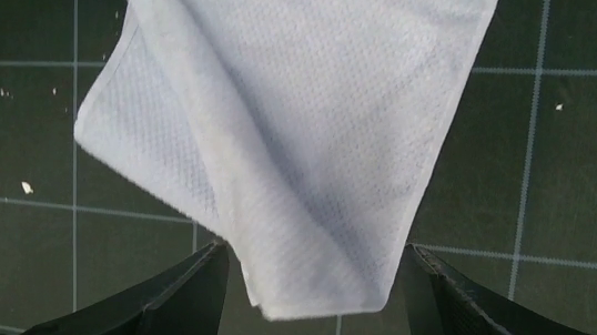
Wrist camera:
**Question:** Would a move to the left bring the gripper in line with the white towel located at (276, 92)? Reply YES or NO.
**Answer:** YES

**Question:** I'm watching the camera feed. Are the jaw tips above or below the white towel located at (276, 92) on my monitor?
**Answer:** below

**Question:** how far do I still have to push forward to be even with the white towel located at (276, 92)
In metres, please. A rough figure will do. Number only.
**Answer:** 0.16

